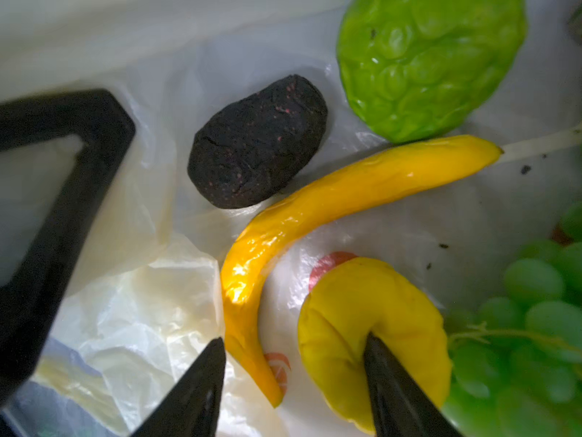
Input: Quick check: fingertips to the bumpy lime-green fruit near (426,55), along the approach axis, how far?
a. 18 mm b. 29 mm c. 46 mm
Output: c.
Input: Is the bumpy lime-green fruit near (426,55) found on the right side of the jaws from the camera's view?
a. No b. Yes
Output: b.
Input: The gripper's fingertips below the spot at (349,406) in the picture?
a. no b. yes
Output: a.
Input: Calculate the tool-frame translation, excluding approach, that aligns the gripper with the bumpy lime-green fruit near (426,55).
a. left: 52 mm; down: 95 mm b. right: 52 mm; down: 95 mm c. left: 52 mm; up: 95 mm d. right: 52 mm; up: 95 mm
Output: d.
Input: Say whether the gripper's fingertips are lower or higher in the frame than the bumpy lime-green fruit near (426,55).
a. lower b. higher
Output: a.
